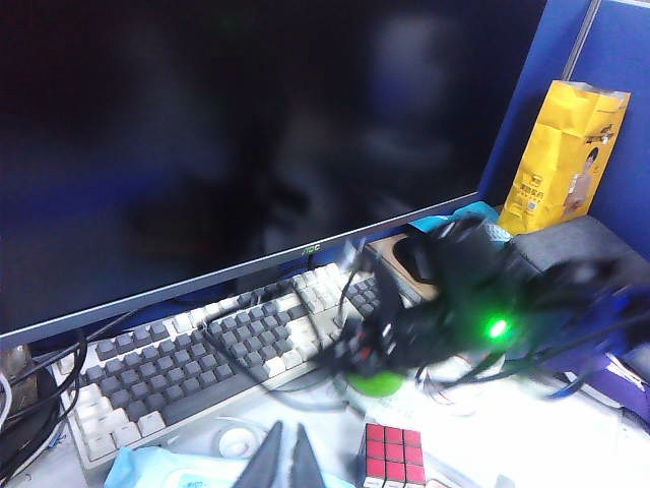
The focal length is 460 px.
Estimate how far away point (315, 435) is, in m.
0.521
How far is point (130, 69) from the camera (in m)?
0.297
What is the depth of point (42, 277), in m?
0.338
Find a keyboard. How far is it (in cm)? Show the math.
Location: (152, 380)
Opposite edges: (69, 420), (340, 290)
Span in the image = sqrt((340 - 69)**2 + (420 - 290)**2) = 301 px
Physical span ~ 35.4 cm
Distance = focal length * physical span / span in the image = 460 * 35.4 / 301 = 54.1 cm
